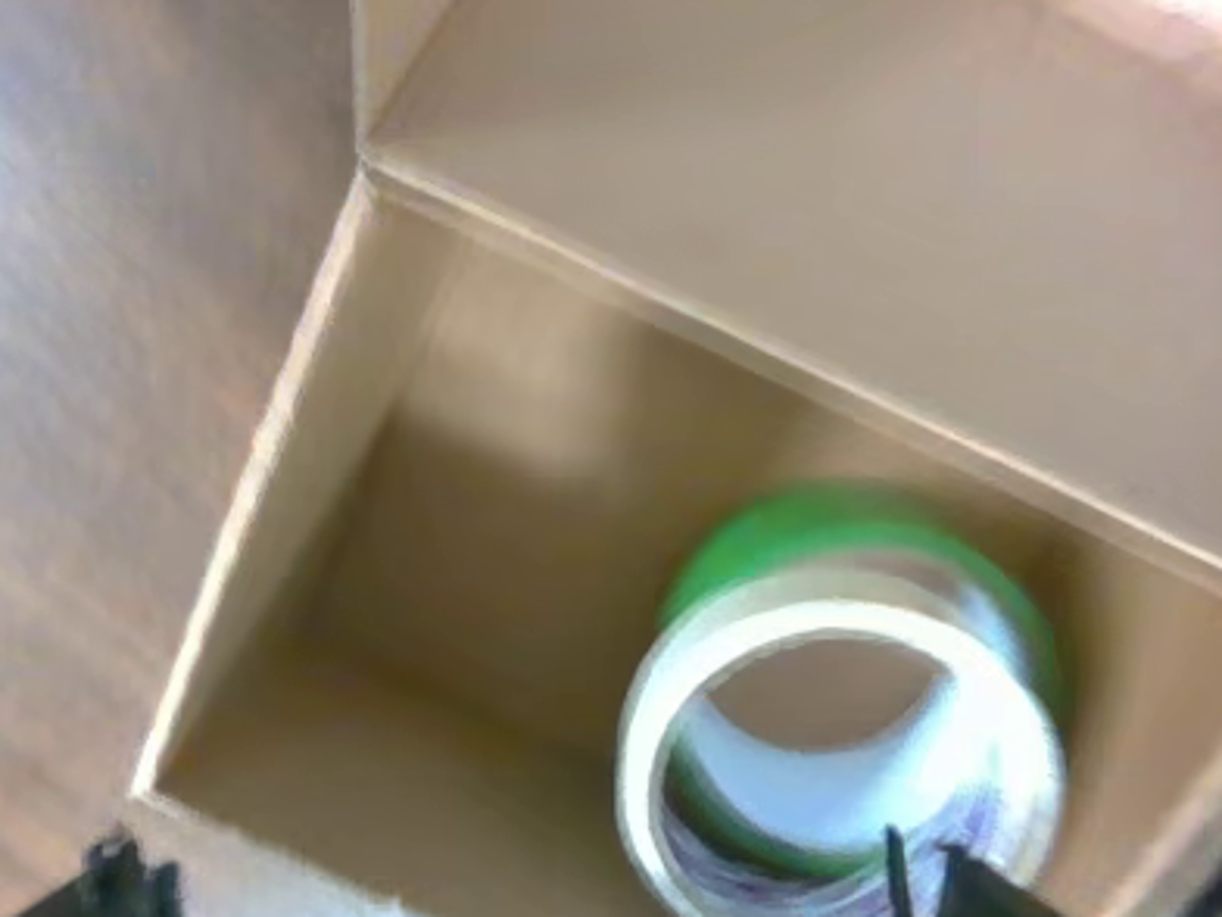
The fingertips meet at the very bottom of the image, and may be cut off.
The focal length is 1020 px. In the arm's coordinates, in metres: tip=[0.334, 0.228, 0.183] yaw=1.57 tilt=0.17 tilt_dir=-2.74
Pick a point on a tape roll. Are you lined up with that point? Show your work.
Tape roll: at (877, 559)
Going straight down, the gripper lands at: (595, 474)
Gap right in the picture ≈ 0.064 m
Gap up in the picture ≈ -0.006 m
Picture right, in the arm's axes = (cos(yaw), sin(yaw)) = (cos(1.57), sin(1.57)) = (0.001, 1.000)
Picture up, in the arm's axes = (-sin(yaw), cos(yaw)) = (-1.000, 0.001)
Move = gap right · picture right + gap up · picture up = 0.064 · (0.001, 1.000) + (-0.006) · (-1.000, 0.001) = (0.006, 0.064) m
New position = tip + move = (0.334, 0.228) + (0.006, 0.064) = (0.340, 0.292) m
Length of the move = √(0.006² + 0.064²) = 0.064 m
Lined up (within 0.02 m)? 0.064 ≥ 0.02, so no
